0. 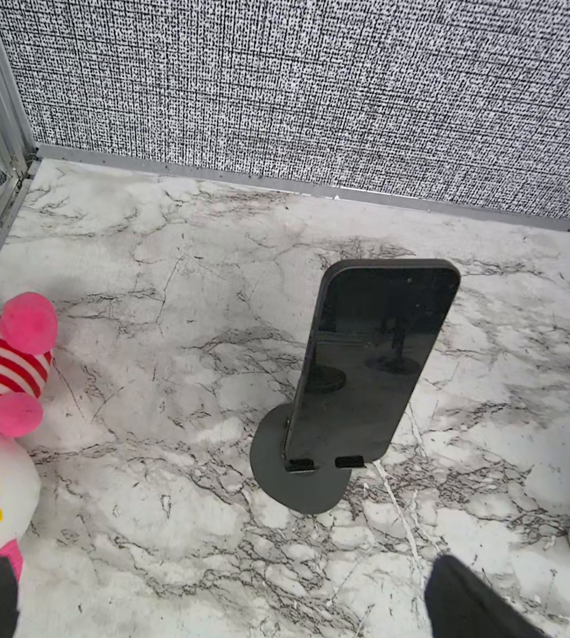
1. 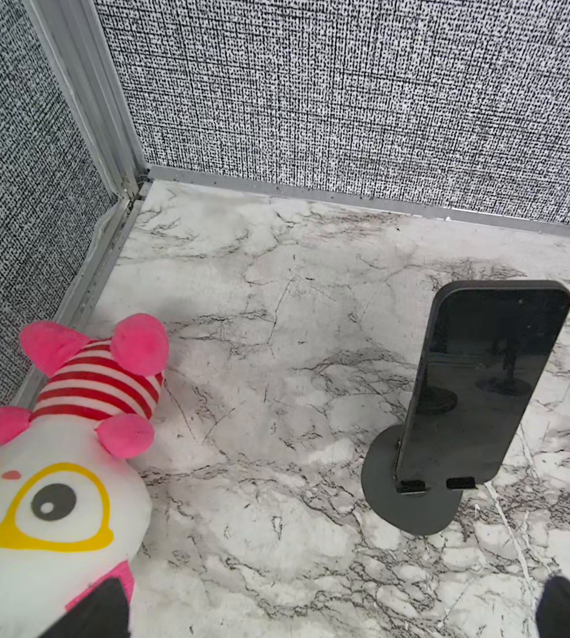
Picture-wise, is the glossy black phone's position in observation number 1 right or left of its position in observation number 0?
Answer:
right
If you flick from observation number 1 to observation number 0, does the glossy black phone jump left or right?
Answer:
left
